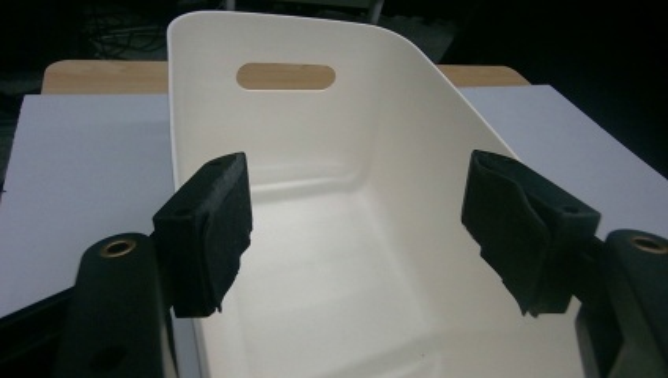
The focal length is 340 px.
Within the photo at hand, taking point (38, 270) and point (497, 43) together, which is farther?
point (497, 43)

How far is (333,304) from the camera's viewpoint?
267 millimetres

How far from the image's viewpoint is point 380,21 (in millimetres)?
2252

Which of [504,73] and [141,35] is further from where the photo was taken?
[141,35]

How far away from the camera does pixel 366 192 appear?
0.349 m

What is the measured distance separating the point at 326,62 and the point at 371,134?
0.275ft

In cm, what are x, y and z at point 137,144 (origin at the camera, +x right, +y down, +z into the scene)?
(-19.0, -4.4, 32.9)

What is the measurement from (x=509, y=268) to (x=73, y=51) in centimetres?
167.1

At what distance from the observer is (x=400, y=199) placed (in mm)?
307

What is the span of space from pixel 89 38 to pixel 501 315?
1.795 meters

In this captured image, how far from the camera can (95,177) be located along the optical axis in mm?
294

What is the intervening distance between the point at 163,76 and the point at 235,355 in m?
0.361

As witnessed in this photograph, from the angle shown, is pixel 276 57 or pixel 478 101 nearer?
pixel 276 57

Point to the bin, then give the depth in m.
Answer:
[358,237], 0.315 m

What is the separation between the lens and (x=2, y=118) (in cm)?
107.4

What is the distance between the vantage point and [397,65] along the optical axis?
28.3 cm

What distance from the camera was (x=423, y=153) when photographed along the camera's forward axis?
0.272m

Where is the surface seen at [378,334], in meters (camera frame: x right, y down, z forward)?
(0.034, 0.111, 0.260)
